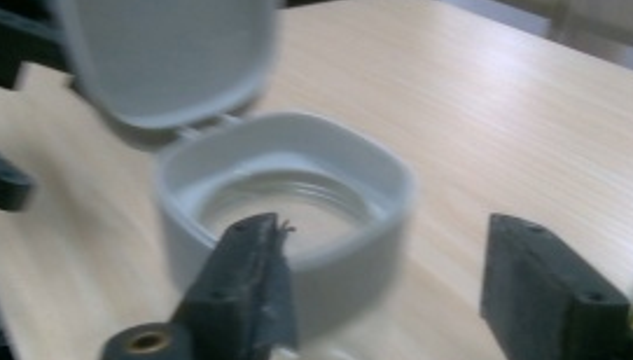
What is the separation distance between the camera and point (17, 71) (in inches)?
10.88

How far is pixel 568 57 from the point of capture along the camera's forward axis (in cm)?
53.8

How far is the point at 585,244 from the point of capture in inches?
11.52

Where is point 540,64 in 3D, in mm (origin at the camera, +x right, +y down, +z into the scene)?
(229, -117, 518)

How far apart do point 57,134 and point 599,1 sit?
135.3 cm

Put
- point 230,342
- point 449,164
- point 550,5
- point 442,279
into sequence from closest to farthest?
1. point 230,342
2. point 442,279
3. point 449,164
4. point 550,5

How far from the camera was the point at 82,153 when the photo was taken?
0.357 metres

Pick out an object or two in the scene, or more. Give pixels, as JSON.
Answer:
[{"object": "jar", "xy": [288, 185]}]

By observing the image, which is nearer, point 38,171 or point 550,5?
point 38,171

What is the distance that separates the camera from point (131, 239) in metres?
0.287

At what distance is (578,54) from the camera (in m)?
0.544

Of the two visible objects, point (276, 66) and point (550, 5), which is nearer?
point (276, 66)

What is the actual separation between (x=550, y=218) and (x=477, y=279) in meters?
0.081

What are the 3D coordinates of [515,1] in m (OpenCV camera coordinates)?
(0.563, -0.504, 1.451)

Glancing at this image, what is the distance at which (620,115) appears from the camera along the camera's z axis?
1.420 feet

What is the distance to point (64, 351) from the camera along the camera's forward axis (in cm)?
22.5

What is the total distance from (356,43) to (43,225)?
1.167 feet
